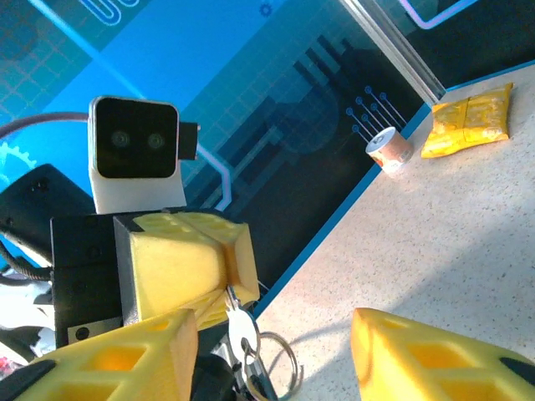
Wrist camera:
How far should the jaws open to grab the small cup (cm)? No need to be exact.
9 centimeters wide.
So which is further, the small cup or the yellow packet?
The small cup is the more distant one.
